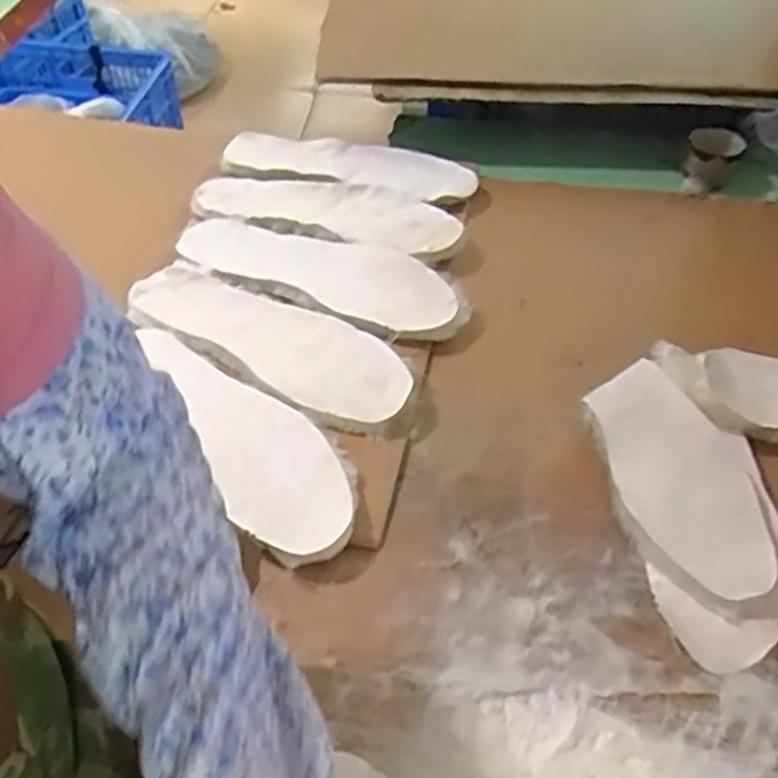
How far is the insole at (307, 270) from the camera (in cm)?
71.9
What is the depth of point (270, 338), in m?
0.647
